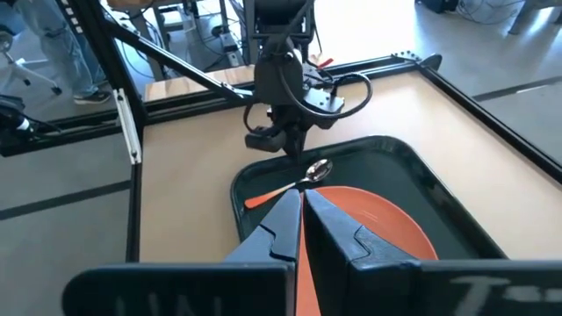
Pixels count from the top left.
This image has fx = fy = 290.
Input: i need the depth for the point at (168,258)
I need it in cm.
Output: ~45.7 cm
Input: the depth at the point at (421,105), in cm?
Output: ~73.6 cm
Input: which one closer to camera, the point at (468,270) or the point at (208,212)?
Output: the point at (468,270)
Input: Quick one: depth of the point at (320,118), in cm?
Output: ~42.9 cm
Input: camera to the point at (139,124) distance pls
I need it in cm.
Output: ~67.9 cm
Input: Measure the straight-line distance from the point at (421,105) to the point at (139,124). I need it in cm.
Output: ~70.5 cm
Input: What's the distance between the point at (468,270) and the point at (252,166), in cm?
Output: ~53.1 cm
